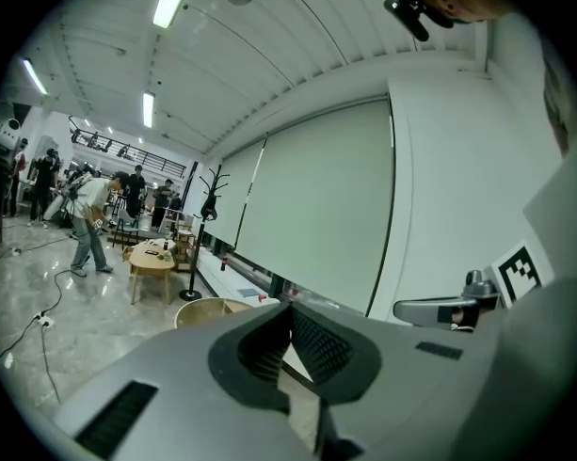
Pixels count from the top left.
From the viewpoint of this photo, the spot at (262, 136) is 2.10 meters away.
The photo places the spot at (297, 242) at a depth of 1.28 meters.
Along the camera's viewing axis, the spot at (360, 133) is 1.05 meters out.
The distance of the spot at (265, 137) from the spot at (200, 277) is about 2.62 meters.
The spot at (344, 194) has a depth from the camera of 1.08 meters.
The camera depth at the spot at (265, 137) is 2.05 meters.
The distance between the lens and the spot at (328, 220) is 1.13 meters.
